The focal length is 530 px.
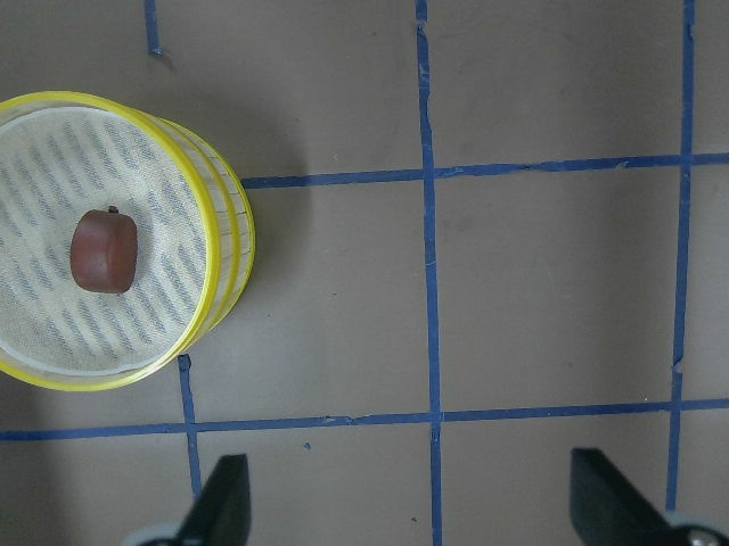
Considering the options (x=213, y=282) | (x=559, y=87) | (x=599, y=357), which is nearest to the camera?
(x=213, y=282)

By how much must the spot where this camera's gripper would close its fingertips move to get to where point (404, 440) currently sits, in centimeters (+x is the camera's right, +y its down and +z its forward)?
(2.6, 11.1, 37.2)

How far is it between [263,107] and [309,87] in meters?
0.05

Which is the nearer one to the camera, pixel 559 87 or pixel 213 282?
pixel 213 282

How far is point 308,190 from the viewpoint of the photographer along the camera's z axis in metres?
0.50

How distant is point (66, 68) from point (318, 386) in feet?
1.24

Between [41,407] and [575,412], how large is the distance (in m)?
0.54

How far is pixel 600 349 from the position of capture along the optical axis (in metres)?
0.51

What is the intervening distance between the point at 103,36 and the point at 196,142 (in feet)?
0.47

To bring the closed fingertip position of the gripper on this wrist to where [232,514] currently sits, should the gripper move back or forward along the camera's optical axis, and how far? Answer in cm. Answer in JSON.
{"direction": "back", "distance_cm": 3.2}

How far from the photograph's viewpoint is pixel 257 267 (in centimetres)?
50.8

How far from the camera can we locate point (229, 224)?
0.42m

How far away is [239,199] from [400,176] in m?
0.15

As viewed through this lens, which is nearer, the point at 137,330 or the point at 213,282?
the point at 213,282

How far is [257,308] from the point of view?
0.51 metres

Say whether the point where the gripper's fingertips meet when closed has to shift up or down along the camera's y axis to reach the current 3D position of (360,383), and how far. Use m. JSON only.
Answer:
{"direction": "down", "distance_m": 0.052}

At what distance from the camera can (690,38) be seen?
18.46 inches

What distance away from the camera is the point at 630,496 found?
11.8cm

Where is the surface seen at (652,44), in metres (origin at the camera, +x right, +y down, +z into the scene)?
(0.254, -0.204, 0.470)

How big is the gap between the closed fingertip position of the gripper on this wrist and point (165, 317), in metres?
0.32

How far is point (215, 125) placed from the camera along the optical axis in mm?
488

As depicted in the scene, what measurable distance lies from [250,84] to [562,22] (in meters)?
0.28

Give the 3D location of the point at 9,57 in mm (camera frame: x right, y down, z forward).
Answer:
(-328, -198, 482)

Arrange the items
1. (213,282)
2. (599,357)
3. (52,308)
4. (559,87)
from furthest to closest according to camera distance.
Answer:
(599,357)
(559,87)
(52,308)
(213,282)

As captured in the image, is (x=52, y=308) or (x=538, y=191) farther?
(x=538, y=191)

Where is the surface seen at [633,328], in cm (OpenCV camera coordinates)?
(25.7, 5.3, 51.0)

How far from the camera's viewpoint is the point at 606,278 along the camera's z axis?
0.50m
